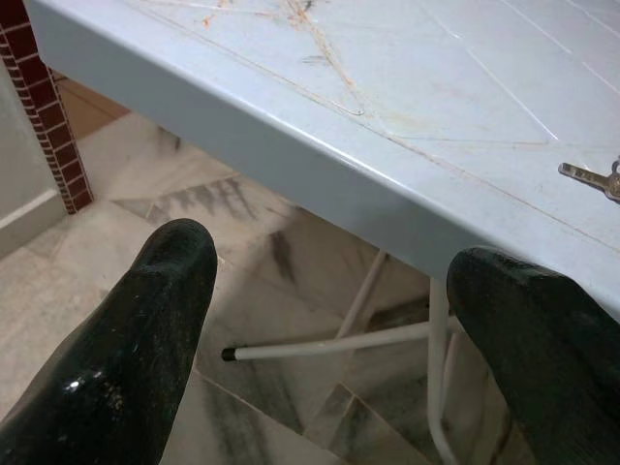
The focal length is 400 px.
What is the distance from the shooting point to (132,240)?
92.0cm

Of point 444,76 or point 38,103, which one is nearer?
point 444,76

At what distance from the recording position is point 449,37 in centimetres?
28.6

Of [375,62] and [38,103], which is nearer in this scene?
[375,62]

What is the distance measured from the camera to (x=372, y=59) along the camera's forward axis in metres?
0.238

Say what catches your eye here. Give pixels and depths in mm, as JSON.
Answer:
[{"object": "keys", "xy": [596, 177], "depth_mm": 208}]

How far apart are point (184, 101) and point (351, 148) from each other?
0.289 feet

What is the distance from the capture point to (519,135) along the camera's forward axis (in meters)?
0.220

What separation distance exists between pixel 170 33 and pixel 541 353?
220mm

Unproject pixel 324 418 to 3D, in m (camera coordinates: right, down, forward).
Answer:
(0.025, 0.388, 0.802)

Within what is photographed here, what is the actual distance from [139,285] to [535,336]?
0.229 ft

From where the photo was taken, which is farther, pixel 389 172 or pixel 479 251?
pixel 389 172

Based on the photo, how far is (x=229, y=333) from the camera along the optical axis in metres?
0.848

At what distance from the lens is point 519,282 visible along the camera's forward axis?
7.5cm

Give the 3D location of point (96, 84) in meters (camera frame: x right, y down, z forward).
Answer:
(-0.121, -0.081, 0.220)

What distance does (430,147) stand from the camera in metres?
0.194

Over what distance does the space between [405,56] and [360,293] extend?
0.628m

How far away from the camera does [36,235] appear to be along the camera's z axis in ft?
2.881
